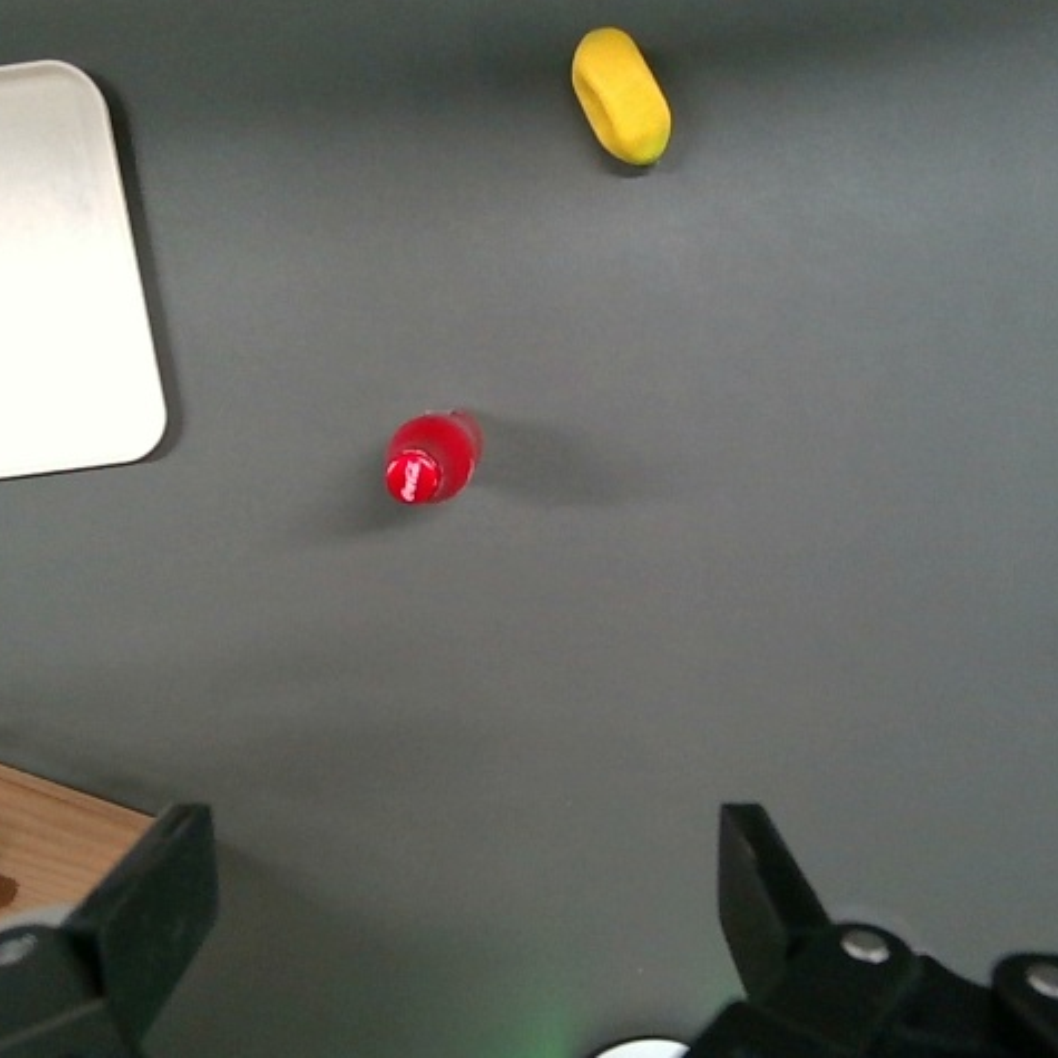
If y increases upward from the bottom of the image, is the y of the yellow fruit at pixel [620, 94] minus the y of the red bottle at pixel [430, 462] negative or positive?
Positive

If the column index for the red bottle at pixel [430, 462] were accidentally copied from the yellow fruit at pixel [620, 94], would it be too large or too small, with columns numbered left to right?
Too large

